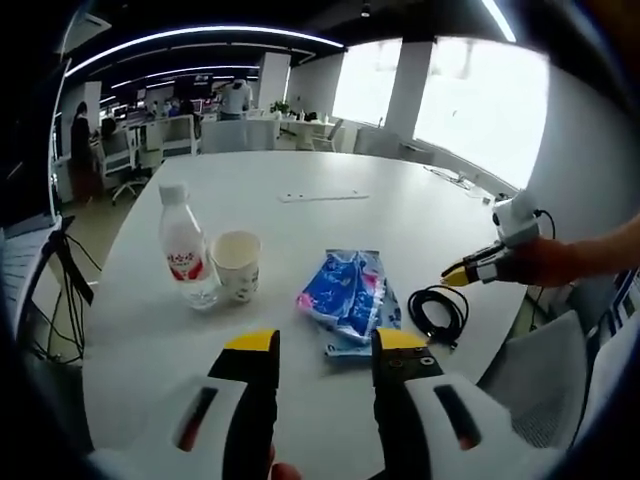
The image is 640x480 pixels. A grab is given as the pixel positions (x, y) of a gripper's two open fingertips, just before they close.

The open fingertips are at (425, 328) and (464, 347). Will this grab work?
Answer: No

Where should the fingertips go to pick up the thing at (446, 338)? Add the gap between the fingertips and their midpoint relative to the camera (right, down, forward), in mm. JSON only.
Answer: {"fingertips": [[449, 314], [467, 327]], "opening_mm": 44, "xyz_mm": [228, 141, 291]}

